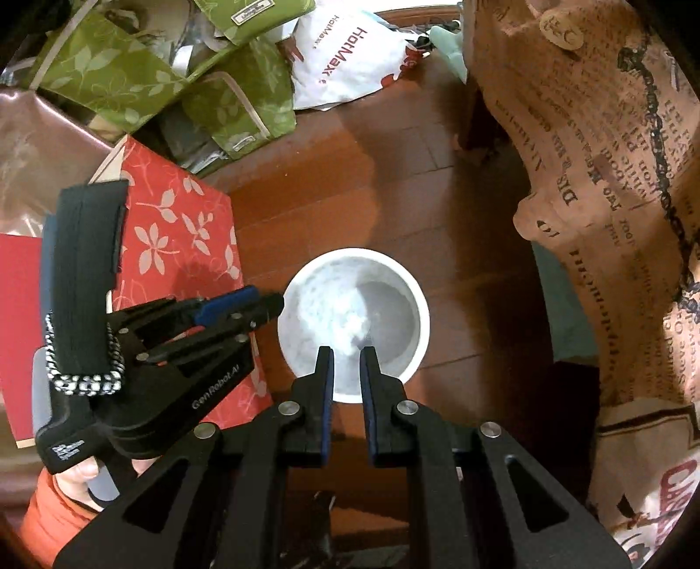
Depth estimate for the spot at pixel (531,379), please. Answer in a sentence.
Measured from the camera, the spot at pixel (531,379) is 394 mm away.
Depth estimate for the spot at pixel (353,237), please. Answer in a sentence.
Measured from the camera, the spot at pixel (353,237) is 511 mm away.
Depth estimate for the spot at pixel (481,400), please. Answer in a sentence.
Measured from the camera, the spot at pixel (481,400) is 417 mm away.
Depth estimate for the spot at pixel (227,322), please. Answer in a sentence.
Measured from the camera, the spot at pixel (227,322) is 137 mm away.
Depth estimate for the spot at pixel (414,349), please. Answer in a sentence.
Measured from the camera, the spot at pixel (414,349) is 302 mm away.
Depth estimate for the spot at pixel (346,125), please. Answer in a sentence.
Measured from the camera, the spot at pixel (346,125) is 544 mm away.
